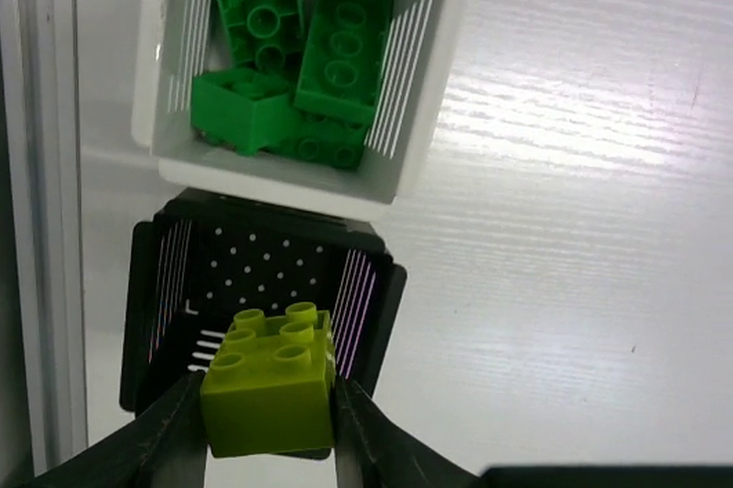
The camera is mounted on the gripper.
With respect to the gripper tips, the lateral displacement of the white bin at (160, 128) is 1.3 in to the left.
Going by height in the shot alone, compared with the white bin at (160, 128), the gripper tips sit lower.
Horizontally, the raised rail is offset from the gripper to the left.
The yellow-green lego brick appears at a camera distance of 5.2 in.
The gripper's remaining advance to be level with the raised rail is 6.7 in.
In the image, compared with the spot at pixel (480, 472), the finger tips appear higher.
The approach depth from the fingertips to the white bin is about 2.7 in.
